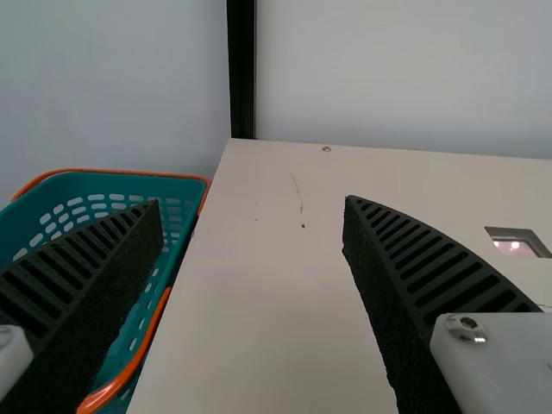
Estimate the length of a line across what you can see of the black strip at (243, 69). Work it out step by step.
Physical size ≈ 3.9 cm
Edges: (229, 69), (254, 69)
Size in pixels = 254 - 229 = 25 px
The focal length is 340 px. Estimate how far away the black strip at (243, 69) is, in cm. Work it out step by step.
Depth = focal length × physical size / size in pixels = 340 × 3.9 / 25 = 53.0 cm
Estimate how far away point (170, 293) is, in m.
0.35
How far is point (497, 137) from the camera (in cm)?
61.1
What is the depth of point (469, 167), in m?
0.54
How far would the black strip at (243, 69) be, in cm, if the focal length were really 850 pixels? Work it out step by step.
Depth = focal length × physical size / size in pixels = 850 × 3.9 / 25 = 132.6 cm
